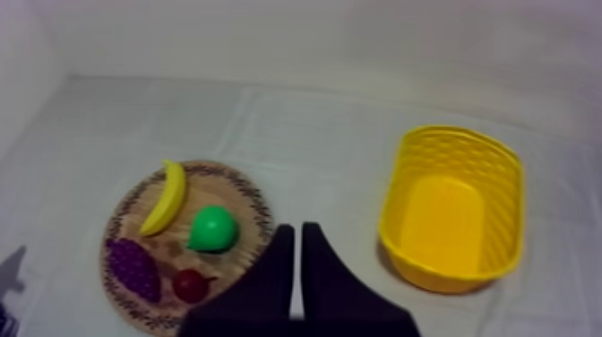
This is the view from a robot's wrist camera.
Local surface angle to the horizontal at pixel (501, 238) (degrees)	77
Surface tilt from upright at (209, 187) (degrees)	82
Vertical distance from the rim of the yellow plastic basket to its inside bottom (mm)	104
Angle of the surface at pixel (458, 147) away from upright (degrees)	6
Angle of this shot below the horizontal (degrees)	53
